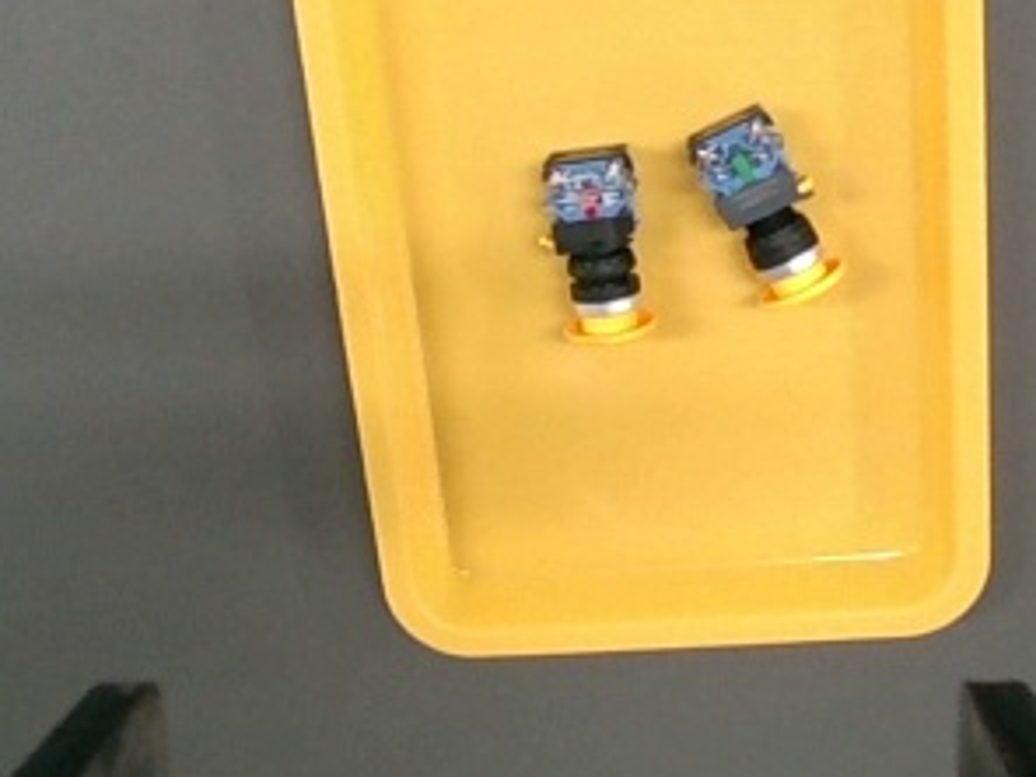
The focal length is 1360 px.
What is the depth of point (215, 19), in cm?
56.6
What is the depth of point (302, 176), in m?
0.583
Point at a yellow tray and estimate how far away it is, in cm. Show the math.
Location: (761, 474)
Endpoints: (339, 284), (984, 235)
Span in the image = √((984 - 339)² + (284 - 235)²) = 647 px
Physical span ≈ 26.5 cm
Distance from the camera = focal length × physical span / span in the image = 1360 × 26.5 / 647 = 55.7 cm
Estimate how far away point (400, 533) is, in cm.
59.8
